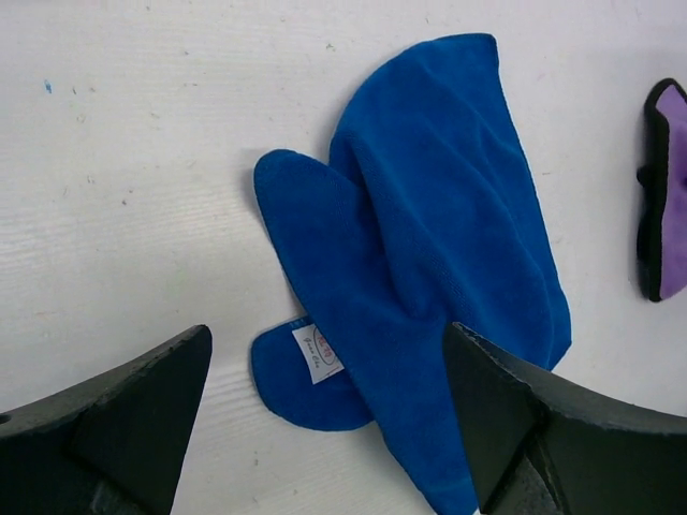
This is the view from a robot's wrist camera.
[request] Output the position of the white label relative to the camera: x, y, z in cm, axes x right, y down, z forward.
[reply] (-1.6, 5.9, 24.6)
